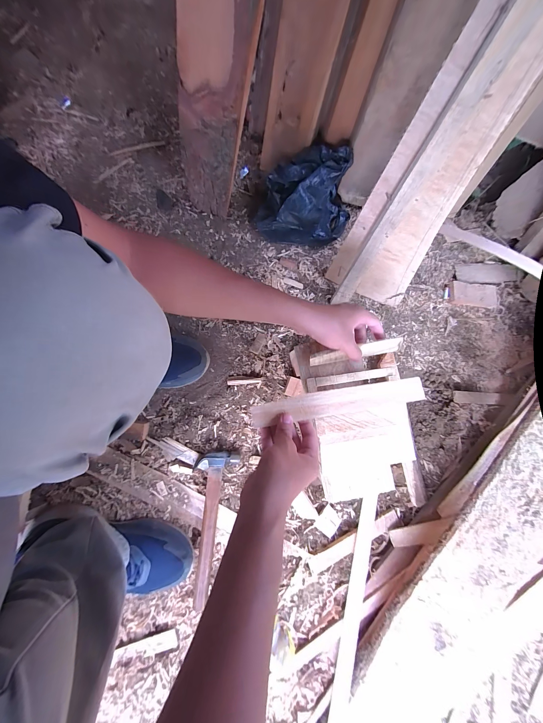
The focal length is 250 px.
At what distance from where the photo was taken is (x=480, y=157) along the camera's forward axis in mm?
373

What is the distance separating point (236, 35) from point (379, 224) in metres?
0.339

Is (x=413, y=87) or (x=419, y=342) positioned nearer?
(x=413, y=87)

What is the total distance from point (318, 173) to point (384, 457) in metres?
0.558

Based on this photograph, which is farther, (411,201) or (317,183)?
(317,183)

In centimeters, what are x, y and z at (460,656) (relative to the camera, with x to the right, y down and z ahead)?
(31.5, 49.4, 42.4)

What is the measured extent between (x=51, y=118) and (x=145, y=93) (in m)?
0.257

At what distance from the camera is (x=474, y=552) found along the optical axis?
43.5cm

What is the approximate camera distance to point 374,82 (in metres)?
0.446

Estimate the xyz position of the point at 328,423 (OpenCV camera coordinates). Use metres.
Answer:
(0.089, 0.097, 0.397)

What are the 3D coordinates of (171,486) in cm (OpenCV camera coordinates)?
(-20.2, 25.2, 51.1)

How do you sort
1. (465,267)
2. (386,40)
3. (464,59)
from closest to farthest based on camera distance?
(464,59)
(386,40)
(465,267)

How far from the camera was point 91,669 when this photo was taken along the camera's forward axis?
251mm

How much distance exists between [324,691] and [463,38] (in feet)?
3.371

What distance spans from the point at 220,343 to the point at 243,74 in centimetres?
44.7

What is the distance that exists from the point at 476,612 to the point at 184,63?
3.370 feet

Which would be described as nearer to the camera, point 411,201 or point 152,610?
point 411,201

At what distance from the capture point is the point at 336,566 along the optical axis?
0.517 meters

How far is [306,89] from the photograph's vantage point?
48.4 cm

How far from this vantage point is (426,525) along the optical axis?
50.6 centimetres

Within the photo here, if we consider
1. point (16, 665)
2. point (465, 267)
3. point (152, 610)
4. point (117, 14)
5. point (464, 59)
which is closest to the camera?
point (16, 665)

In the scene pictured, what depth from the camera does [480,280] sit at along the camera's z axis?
0.611 metres

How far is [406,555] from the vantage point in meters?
0.509
